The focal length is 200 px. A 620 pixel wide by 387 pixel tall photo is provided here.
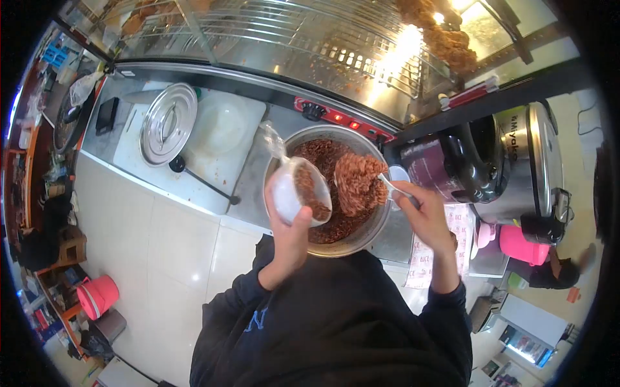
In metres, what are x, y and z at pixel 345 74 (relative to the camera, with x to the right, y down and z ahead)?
(0.082, -0.244, 0.355)

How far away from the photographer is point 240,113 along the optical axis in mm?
429

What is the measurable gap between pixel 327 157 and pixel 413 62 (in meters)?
0.347

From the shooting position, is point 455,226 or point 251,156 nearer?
point 251,156

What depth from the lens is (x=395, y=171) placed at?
0.451 metres

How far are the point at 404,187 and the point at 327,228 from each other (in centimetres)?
21.3

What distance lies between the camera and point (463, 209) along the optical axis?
0.501 meters

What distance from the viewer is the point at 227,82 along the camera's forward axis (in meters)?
0.417

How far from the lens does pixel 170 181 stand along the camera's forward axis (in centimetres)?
41.1

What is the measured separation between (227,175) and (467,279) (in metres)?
0.814

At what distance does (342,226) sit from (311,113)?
0.826ft

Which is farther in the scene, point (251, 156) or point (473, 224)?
point (473, 224)

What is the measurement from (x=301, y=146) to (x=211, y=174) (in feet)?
0.714

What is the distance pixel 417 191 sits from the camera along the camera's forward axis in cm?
24.6

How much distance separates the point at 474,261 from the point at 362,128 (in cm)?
63.5

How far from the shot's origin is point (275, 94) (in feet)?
1.471

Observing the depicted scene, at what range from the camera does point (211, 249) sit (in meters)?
1.238

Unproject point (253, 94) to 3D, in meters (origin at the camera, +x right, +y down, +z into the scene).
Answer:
(-0.128, -0.238, 0.432)

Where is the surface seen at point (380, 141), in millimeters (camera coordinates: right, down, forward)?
(169, -113, 417)

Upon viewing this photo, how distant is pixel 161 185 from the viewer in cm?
41.2
